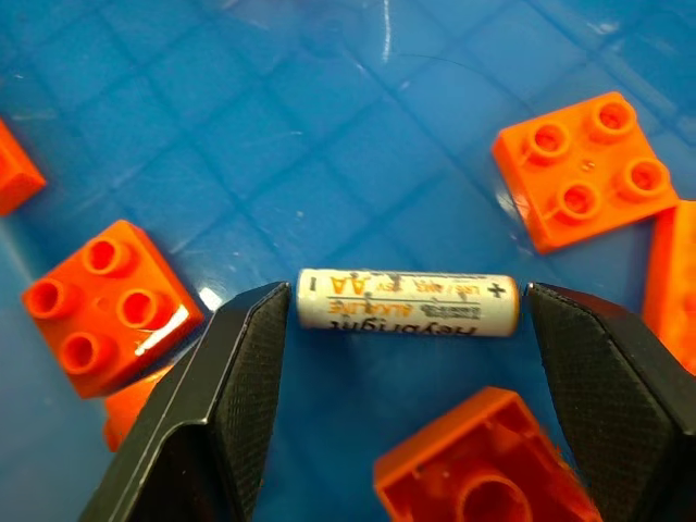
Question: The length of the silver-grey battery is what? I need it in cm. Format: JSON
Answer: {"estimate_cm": 5.2}

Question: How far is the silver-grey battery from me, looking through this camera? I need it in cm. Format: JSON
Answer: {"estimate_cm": 9.9}

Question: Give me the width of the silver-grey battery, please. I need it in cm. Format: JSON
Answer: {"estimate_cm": 1.4}

